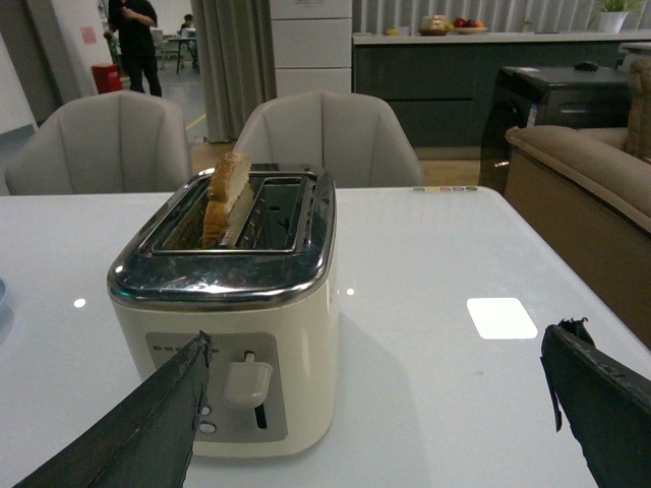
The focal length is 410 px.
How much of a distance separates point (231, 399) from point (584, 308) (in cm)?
48.1

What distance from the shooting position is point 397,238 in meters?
0.680

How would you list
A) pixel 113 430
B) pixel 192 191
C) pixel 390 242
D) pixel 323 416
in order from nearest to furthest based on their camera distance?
pixel 113 430 < pixel 323 416 < pixel 192 191 < pixel 390 242

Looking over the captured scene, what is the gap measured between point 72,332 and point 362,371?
1.176 feet

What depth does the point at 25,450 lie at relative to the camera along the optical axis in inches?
14.33

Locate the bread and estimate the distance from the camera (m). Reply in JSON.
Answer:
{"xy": [227, 187], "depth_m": 0.319}

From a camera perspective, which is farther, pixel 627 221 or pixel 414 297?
pixel 627 221

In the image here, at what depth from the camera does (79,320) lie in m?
0.513

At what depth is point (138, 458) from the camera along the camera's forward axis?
0.069 metres

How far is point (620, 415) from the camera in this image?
7.6 cm

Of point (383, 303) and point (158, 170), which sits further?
point (158, 170)

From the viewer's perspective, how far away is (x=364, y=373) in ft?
1.419

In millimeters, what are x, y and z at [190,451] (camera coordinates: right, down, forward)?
(-30, 45, 89)

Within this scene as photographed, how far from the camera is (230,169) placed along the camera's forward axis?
0.325 meters

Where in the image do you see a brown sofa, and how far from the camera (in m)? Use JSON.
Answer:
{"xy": [586, 169], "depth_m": 1.254}

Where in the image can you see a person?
[132,42]

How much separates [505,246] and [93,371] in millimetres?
601

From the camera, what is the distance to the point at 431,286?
0.566 meters

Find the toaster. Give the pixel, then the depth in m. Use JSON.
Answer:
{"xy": [235, 296], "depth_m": 0.240}

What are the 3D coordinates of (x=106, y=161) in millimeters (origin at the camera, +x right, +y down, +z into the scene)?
(-583, -231, 1059)

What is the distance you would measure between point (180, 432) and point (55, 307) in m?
0.567
